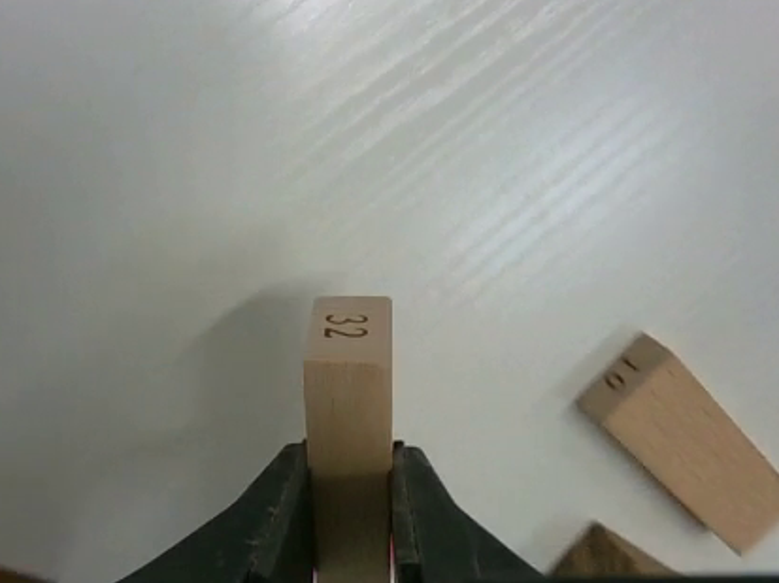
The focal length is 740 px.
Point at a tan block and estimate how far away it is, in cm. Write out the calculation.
Position in the image: (687, 440)
Endpoints: (657, 482), (725, 411)
Size in the image = √((725 - 657)² + (482 - 411)²) = 98 px
Real size ≈ 2.5 cm
Depth = focal length · real size / size in the image = 740 · 2.5 / 98 = 18.9 cm
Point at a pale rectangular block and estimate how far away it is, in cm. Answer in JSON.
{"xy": [348, 378], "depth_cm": 11.9}
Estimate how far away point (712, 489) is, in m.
0.200
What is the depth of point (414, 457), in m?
0.132
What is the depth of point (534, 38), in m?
0.152
